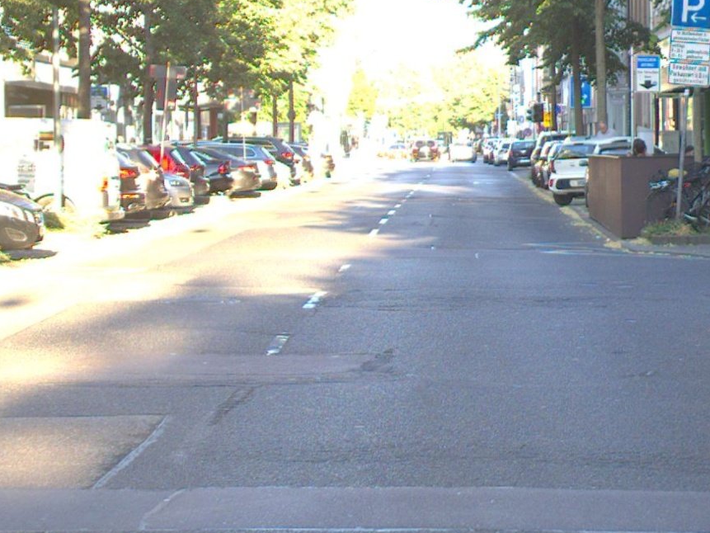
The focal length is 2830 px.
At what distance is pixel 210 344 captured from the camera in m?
20.9

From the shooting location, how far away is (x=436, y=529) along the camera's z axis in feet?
36.6

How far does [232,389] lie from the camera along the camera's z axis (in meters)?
17.7

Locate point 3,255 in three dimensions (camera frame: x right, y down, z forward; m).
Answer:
(-4.17, -0.13, 33.81)

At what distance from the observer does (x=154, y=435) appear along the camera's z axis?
14668 millimetres

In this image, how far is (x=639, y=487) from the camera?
12.9m

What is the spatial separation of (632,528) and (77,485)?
2679mm

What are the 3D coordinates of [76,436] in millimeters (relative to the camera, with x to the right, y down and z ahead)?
(-1426, 864, 14606)

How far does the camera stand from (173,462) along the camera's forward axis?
1352 centimetres

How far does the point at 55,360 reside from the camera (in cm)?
1982

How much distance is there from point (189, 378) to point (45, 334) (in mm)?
3818

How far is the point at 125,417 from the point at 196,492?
3.57 meters

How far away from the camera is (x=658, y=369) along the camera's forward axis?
19.1m

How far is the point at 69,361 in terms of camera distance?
19.5m

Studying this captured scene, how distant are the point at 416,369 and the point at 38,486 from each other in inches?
261

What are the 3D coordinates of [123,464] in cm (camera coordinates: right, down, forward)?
(-109, 92, 1337)
